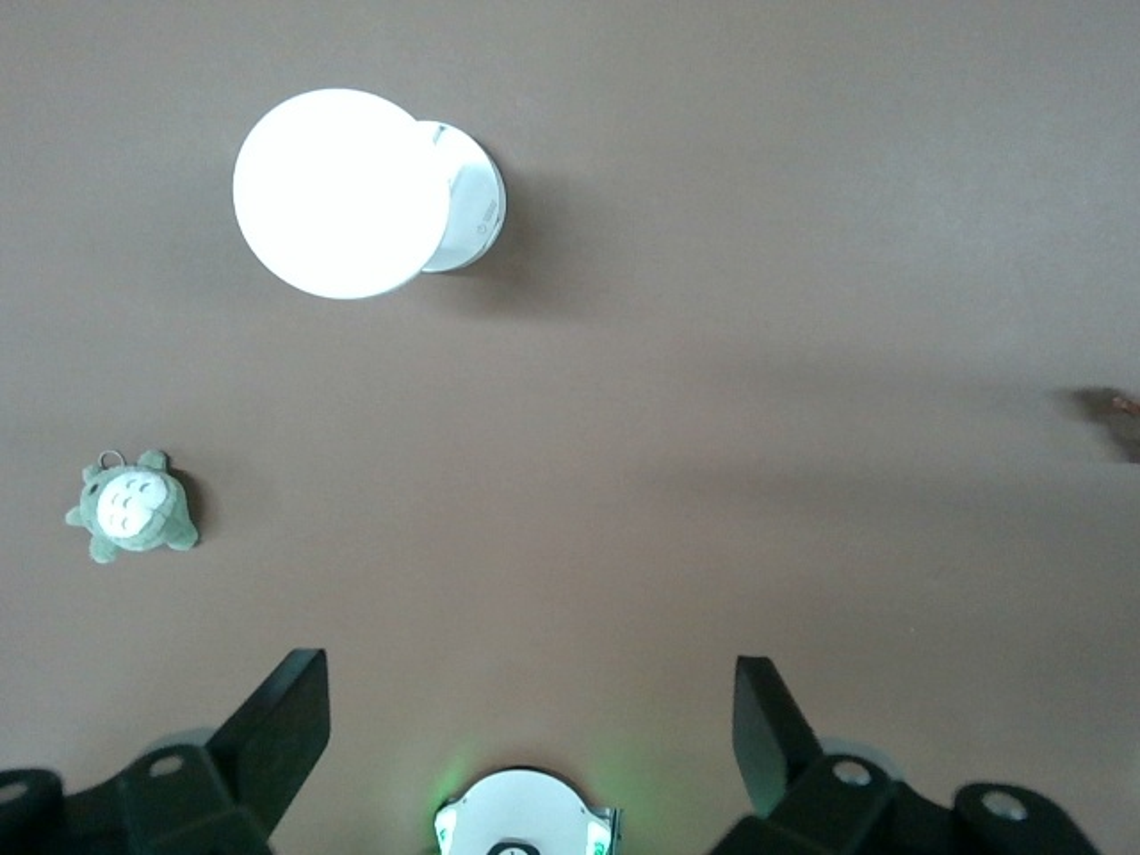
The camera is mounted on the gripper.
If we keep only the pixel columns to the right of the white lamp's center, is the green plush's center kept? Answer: no
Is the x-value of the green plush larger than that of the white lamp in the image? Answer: no
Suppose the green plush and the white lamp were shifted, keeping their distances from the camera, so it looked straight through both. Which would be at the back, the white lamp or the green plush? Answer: the green plush
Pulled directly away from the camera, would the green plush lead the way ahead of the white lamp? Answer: yes
